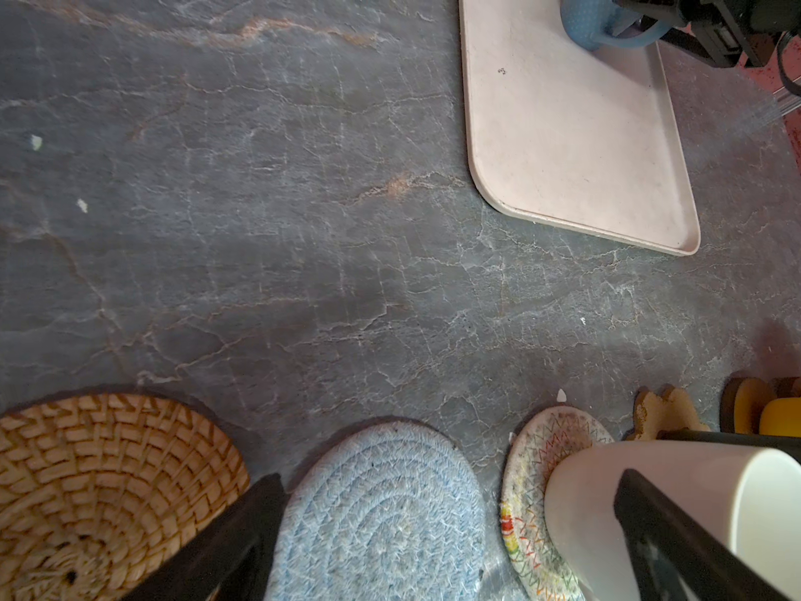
**Question:** In your own frame, how far and which ways do you need to move to touch the blue cup at <589, 23>? Roughly is fine.
**Answer:** 5 inches right, 6 inches up, 13 inches forward.

**Question:** How far should the hand move laterally to line up with the woven tan coaster at <87, 484>? Roughly is fine.
**Answer:** 5 inches left.

**Question:** Depth of the woven tan coaster at <87, 484> from the viewer? Roughly is fine.
**Answer:** Around 5 inches.

